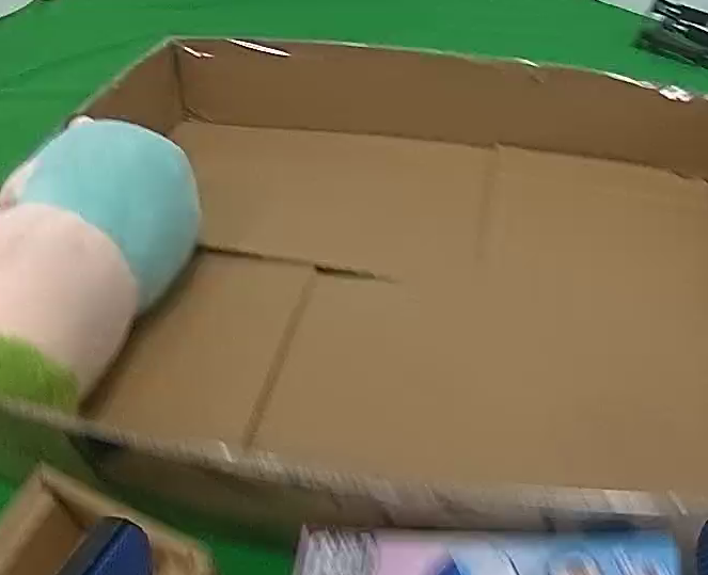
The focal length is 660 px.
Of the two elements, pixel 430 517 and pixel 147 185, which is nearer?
pixel 430 517

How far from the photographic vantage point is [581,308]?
398 mm

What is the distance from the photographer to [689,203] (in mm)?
487

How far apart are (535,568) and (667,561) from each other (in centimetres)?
5.0

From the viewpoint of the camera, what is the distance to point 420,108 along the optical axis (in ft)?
1.782

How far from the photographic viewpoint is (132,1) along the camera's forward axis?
1.013 m

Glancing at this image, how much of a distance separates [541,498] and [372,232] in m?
0.275

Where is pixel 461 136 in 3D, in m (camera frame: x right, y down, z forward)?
(0.090, -0.130, 0.550)

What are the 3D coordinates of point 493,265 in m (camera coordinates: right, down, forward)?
(0.093, -0.015, 0.433)

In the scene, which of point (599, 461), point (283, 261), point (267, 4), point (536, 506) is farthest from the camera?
point (267, 4)

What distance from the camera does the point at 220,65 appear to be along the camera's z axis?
0.557 m

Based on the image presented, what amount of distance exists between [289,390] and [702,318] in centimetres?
26.6

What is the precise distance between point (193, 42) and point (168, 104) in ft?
0.195

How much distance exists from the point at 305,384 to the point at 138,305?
104 mm

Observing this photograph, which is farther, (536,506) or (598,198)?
(598,198)

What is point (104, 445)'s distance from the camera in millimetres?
252

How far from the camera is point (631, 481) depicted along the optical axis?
299 mm

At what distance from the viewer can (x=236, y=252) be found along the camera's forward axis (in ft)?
1.468

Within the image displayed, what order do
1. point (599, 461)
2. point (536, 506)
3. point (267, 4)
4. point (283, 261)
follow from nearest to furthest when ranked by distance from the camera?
point (536, 506), point (599, 461), point (283, 261), point (267, 4)

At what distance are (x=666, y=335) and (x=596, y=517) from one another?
201 millimetres

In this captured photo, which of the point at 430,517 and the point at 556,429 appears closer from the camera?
the point at 430,517

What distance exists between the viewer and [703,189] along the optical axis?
50.3cm

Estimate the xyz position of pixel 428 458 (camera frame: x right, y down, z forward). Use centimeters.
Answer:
(3.7, 8.5, 31.9)
